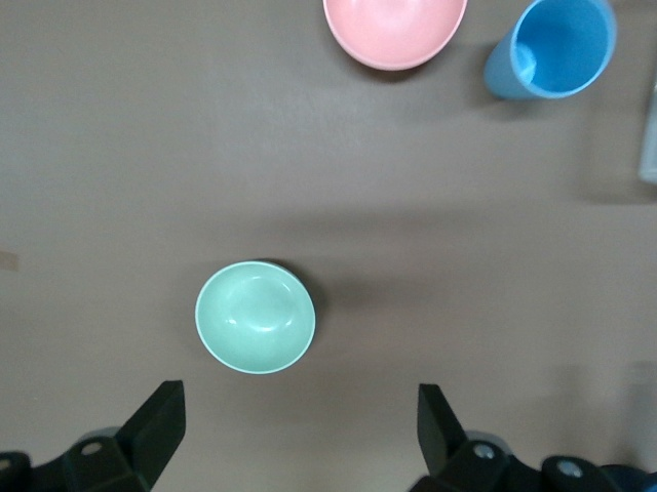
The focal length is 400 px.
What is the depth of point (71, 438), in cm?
54.8
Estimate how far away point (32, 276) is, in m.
0.495
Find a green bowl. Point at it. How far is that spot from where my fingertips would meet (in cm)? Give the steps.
Where the fingertips would meet: pixel (304, 392), depth ~ 16.4 cm
Green bowl: pixel (254, 308), depth ~ 49.2 cm
Ahead = object depth - fingertip depth = 49.2 - 16.4 = 32.8 cm
Right of the fingertips ~ -8.5 cm
Down from the fingertips ~ 1.5 cm
Distance = sqrt(ahead**2 + right**2 + down**2) = sqrt(32.8**2 + (-8.5)**2 + 1.5**2) = 33.9 cm
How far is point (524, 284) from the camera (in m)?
0.484
